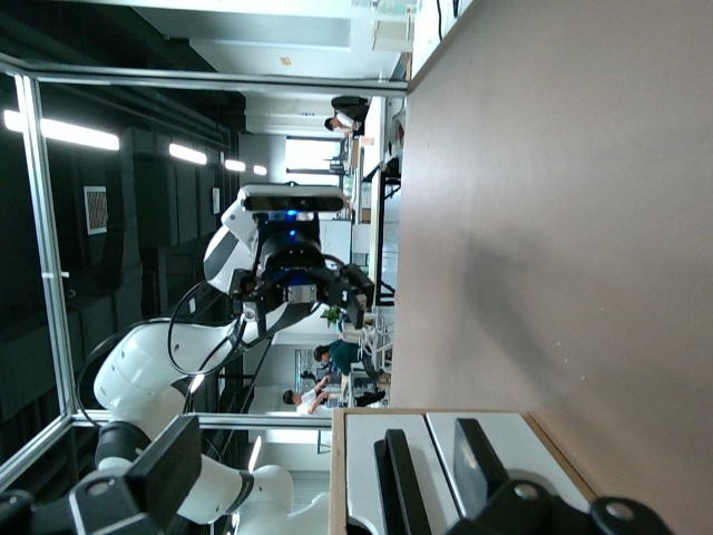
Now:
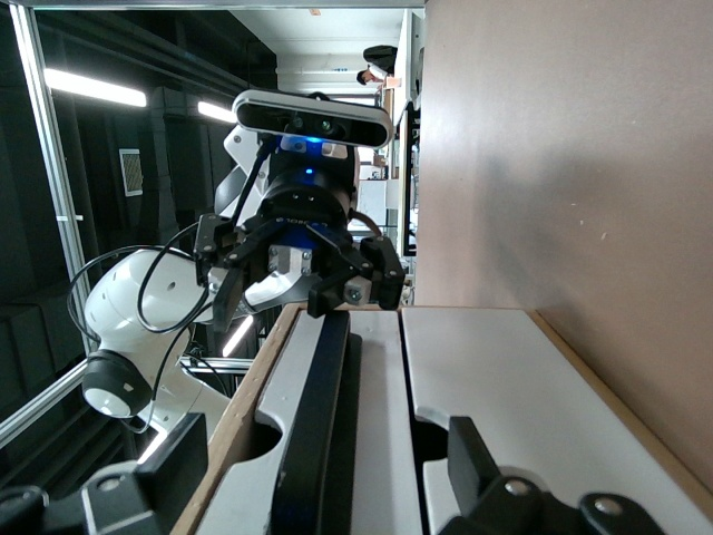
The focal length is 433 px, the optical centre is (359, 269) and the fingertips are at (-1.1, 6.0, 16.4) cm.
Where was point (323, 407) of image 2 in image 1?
[399, 511]
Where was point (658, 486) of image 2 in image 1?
out of view
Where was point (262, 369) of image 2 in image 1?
[340, 480]
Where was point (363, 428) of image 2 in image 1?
[434, 531]
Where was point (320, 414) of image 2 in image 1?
[399, 517]
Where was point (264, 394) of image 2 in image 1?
[349, 500]
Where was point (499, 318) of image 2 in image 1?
[502, 421]
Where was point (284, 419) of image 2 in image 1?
[374, 523]
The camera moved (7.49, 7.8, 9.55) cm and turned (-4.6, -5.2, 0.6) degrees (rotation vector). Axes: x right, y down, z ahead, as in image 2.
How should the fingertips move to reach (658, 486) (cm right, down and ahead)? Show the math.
Same point in image 1: out of view, so can't triangulate
Depth ≈ 16.3 cm
Right of the camera ≈ 11.4 cm
Down from the camera ≈ 8.3 cm
Offset = (right, down, depth) - fingertips = (11.4, 8.3, 16.3) - (-1.1, 6.0, 16.4) = (12.5, 2.3, -0.1) cm
Between the fingers? no
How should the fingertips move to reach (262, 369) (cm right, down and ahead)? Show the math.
Same point in image 1: (340, 480)
Lens distortion: small
Corrected for the turn = (340, 480) rotated by (4.6, 5.2, -0.6) degrees = (381, 439)
Disparity in x = 381 - 262 = 119 px
Pixels from centre = 381 - 359 = 22 px
Depth = (focal length × move right - pixels from centre × move ahead) / disparity = (433 × 7.49 - 22 × 9.55) / 119 = (3243.17 - 210.1) / 119 = 3033.07 / 119 = 25.5 cm
Right of the camera = (x - centre x) × depth / focal length = (262 - 359) × 25.5 / 433 = -5.7 cm
Down from the camera = (y - centre y) × depth / focal length = (369 - 269) × 25.5 / 433 = 5.9 cm
Offset = (right, down, depth) - fingertips = (-5.7, 5.9, 25.5) - (-1.1, 6.0, 16.4) = (-4.6, -0.1, 9.1) cm
Between the fingers? no
